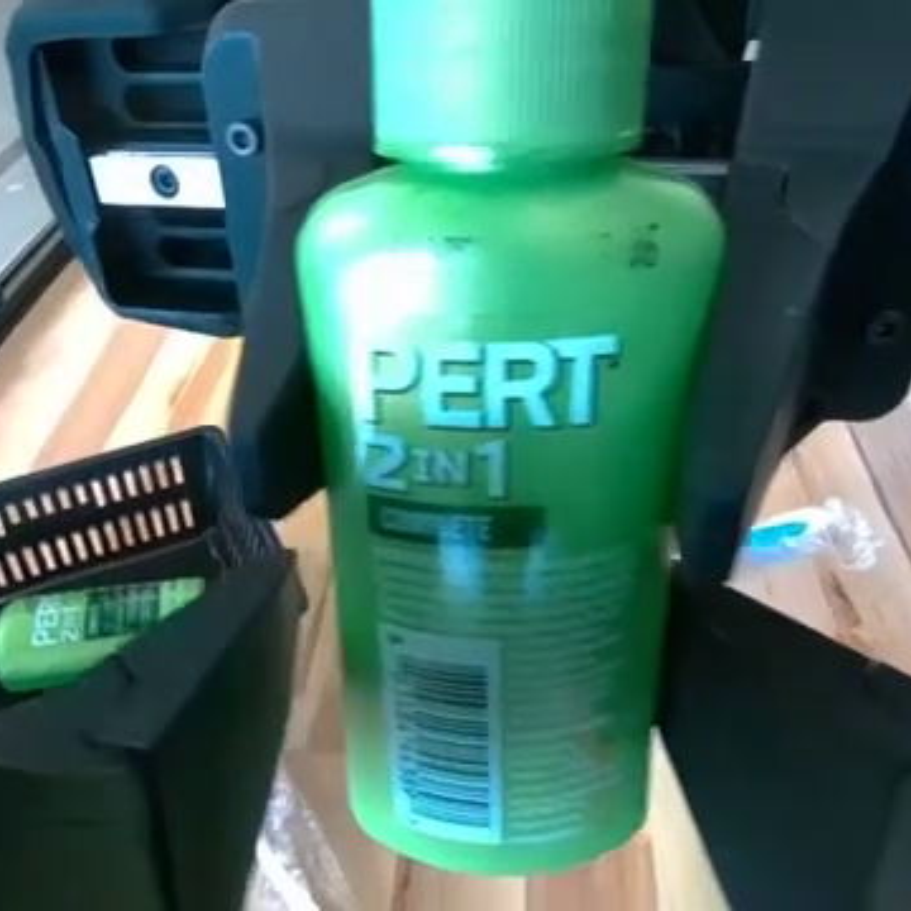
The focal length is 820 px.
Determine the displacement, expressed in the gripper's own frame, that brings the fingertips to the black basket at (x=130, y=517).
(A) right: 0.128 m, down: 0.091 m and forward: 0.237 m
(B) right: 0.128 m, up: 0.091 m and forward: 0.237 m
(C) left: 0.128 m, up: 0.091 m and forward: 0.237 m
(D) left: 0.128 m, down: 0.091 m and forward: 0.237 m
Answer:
D
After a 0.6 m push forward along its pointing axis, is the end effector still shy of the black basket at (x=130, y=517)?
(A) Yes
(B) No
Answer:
B
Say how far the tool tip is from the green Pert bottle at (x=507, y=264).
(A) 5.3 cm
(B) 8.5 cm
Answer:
A
